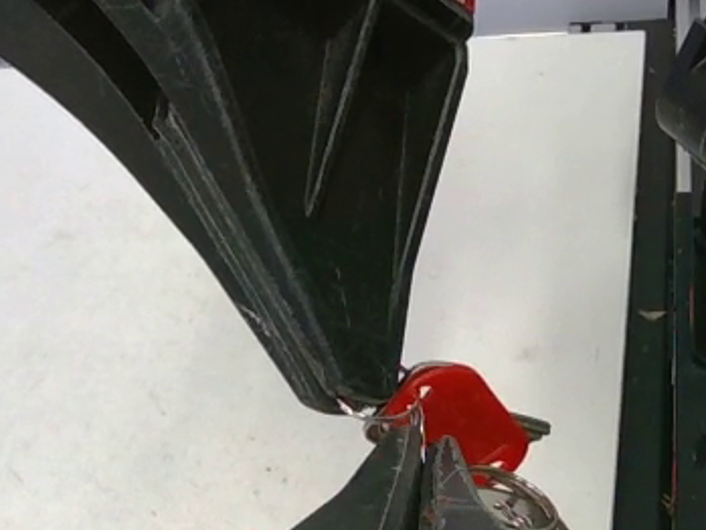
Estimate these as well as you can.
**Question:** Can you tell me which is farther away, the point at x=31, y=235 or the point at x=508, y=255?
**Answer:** The point at x=31, y=235.

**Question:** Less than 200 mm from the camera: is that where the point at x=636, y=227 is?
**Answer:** No.

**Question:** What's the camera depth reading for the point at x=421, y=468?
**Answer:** 123 mm.

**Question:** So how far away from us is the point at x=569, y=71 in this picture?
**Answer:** 659 mm.

